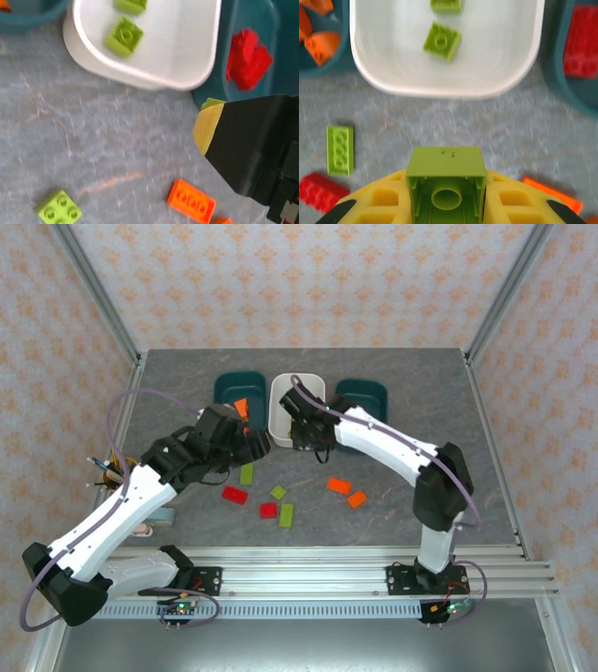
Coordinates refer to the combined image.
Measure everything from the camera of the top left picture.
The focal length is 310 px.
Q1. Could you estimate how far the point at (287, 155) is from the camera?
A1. around 15.6 cm

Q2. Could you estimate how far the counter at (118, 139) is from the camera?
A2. around 34.5 cm

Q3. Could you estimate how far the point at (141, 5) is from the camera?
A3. around 35.9 cm

